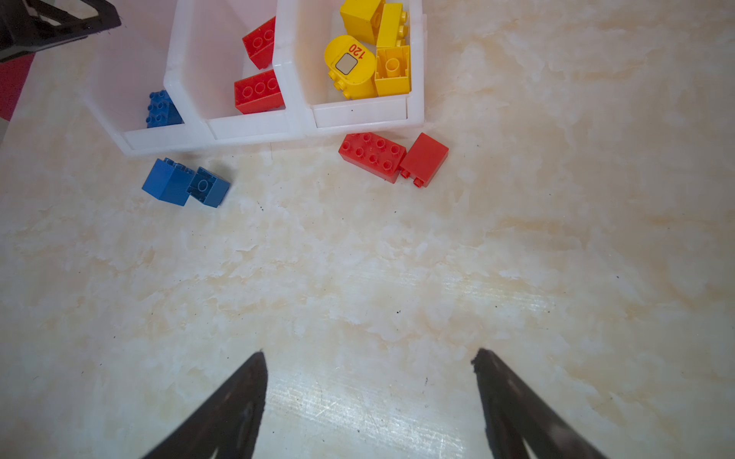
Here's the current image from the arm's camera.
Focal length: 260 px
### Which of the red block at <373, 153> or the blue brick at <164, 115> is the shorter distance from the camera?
The nearer one is the red block.

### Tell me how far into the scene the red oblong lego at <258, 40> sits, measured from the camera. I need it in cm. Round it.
It's 31cm away.

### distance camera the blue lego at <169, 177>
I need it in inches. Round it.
The depth is 12in.

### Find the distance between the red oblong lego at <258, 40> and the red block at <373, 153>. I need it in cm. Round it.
I'd say 20cm.

